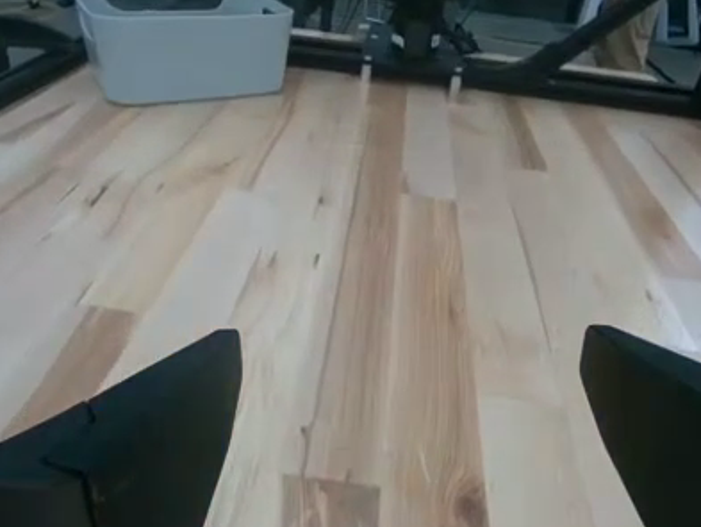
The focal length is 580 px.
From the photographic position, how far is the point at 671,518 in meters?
0.08

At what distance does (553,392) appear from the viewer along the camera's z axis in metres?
0.29

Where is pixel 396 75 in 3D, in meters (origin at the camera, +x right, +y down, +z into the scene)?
(0.057, -0.229, 0.700)

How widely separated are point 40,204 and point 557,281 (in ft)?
1.15

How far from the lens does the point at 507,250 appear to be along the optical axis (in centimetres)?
39.7

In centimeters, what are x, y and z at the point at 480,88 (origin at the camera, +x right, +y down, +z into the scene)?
(16.0, -21.4, 69.9)

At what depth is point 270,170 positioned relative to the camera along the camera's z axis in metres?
0.47

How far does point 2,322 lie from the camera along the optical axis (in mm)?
299

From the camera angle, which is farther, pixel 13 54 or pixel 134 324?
pixel 13 54

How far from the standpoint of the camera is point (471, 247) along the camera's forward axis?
1.303ft

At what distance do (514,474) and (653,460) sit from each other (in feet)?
0.58

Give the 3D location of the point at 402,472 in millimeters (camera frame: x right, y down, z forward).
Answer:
(22, 88, 244)

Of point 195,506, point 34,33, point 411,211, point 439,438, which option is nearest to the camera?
point 195,506

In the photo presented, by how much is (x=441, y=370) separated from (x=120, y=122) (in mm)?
385

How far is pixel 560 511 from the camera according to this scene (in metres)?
0.23

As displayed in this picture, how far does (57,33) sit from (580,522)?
0.66m

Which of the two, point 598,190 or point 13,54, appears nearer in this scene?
point 598,190

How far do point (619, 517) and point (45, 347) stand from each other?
0.894 feet

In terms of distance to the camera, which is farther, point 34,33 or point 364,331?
point 34,33

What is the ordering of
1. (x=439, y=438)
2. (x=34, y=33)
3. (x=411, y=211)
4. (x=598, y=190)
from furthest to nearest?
(x=34, y=33)
(x=598, y=190)
(x=411, y=211)
(x=439, y=438)

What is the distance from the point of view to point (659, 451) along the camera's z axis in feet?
0.27

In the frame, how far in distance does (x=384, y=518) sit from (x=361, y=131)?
1.304ft

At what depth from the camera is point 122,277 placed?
33.6 cm
